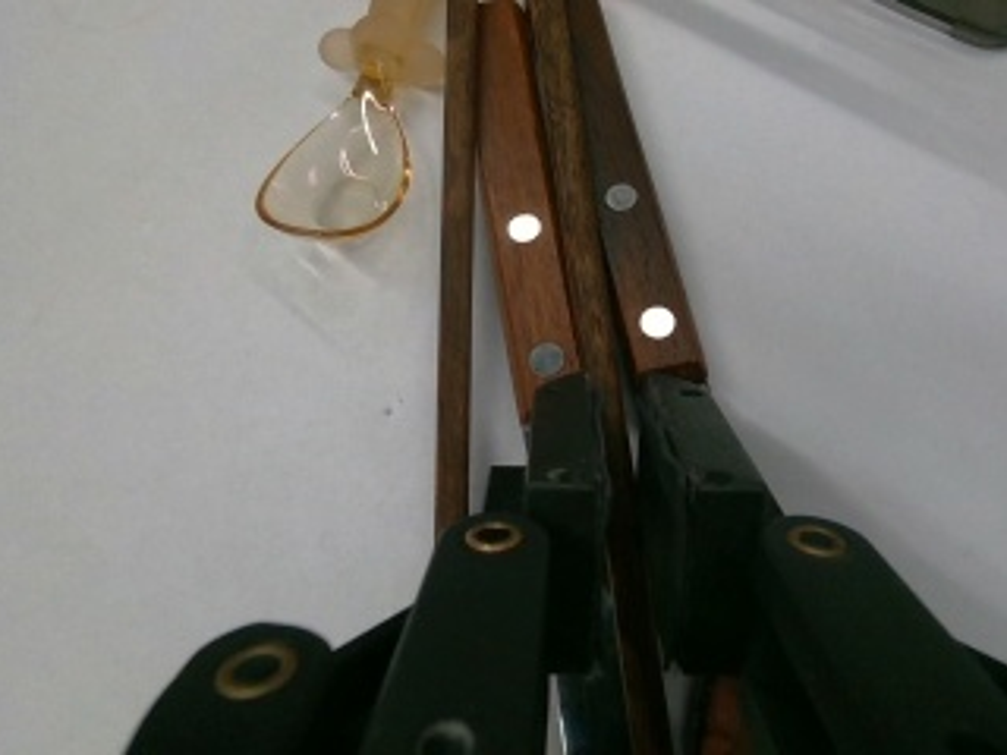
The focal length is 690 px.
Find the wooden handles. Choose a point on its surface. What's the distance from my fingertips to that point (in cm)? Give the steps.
Where the fingertips would meet: at (601, 418), depth ~ 11.2 cm
Wooden handles: at (517, 174), depth ~ 11.6 cm
Forward = object depth - fingertip depth = 11.6 - 11.2 = 0.4 cm
Right of the fingertips ~ -1.4 cm
Down from the fingertips ~ -4.1 cm
Total distance = sqrt(forward**2 + right**2 + down**2) = sqrt(0.4**2 + (-1.4)**2 + (-4.1)**2) = 4.4 cm
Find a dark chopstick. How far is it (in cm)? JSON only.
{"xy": [571, 127], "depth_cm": 12.0}
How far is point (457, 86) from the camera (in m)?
0.132
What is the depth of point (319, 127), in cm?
14.8
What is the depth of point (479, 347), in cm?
12.9
